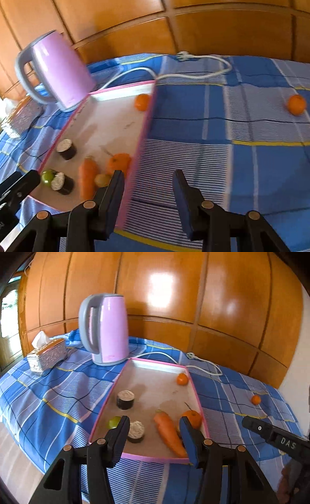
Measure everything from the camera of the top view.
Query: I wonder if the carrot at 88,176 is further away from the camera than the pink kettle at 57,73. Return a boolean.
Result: false
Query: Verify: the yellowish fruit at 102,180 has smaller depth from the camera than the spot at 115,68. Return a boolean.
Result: true
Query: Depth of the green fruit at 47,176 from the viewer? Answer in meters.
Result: About 0.216 meters from the camera.
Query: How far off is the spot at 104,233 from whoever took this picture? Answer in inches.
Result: The camera is 2.3 inches from the spot at 104,233.
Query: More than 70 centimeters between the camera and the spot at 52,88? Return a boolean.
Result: false
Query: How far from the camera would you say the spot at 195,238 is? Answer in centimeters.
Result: About 6.4 centimeters.
